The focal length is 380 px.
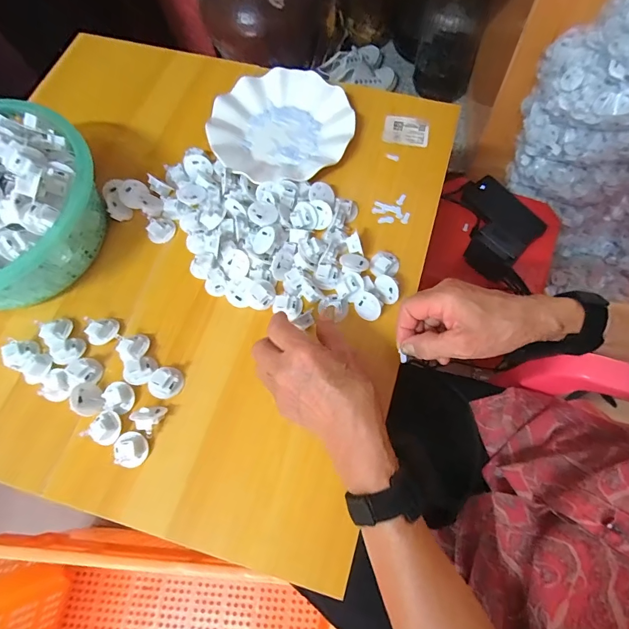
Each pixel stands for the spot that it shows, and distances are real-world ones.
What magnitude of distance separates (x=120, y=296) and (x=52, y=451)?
6.76 inches

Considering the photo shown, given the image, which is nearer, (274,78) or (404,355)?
(404,355)

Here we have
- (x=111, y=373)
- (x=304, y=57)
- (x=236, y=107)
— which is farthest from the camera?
(x=304, y=57)

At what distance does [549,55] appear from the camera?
0.63 metres

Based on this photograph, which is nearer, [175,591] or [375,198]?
[375,198]

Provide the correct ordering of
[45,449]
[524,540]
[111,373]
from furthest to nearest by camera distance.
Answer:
1. [111,373]
2. [45,449]
3. [524,540]

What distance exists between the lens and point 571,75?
585mm

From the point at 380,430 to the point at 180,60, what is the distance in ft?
1.94

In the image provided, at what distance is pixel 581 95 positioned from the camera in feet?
1.90

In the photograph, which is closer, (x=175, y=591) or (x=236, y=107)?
(x=236, y=107)

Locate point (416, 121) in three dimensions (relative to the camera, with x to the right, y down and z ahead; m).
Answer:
(0.141, -0.260, 0.518)

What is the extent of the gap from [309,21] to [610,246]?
3.211ft

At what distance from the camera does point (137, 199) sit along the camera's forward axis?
482 mm

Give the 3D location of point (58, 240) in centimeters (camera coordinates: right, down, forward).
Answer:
(-25.0, -7.1, 40.4)

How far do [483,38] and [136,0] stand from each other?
921 mm

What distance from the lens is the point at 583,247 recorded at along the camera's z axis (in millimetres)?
910

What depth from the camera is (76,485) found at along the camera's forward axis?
0.38 metres

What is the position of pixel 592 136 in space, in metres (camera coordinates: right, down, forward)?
(0.477, -0.301, 0.624)

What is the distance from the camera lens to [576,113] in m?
0.59

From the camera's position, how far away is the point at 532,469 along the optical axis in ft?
1.16

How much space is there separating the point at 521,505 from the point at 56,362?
19.02 inches

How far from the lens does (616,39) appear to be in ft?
1.73

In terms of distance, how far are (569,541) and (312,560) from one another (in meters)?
0.21
